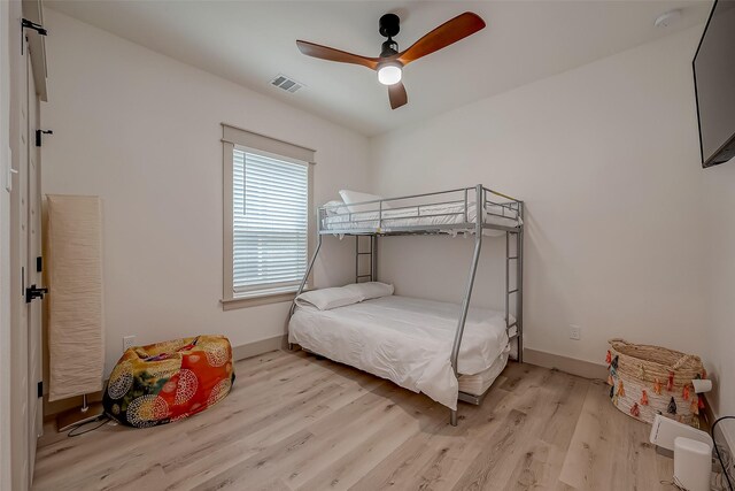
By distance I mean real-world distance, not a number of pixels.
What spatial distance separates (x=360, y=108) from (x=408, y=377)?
2.78 meters

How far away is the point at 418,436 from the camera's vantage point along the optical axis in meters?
1.83

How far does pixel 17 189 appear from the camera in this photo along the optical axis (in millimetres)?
1116

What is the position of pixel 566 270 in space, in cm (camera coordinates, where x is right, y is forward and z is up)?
(175, 267, -22)

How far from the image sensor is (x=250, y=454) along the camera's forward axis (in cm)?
167

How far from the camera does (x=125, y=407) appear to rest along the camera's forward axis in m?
1.87

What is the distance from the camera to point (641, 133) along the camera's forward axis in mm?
2318

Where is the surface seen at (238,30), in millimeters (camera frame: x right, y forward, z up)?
(-930, 2184, 1545)

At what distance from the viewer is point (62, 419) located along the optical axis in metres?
1.95

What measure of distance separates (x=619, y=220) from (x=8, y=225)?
3.44m

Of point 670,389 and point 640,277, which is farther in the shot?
point 640,277

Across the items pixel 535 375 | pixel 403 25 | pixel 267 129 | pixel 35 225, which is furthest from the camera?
pixel 267 129

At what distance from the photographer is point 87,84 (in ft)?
7.01

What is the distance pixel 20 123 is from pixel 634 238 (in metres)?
3.60

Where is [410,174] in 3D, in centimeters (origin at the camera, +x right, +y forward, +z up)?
(54, 379, 89)

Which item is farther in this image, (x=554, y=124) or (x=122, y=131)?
(x=554, y=124)

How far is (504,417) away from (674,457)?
0.80m

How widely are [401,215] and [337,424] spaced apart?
1.77 meters

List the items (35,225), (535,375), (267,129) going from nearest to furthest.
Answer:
(35,225) < (535,375) < (267,129)

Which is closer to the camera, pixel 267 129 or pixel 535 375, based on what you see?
pixel 535 375

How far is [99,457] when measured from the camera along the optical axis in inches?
64.3

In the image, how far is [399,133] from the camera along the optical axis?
394cm

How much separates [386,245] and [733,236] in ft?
9.68
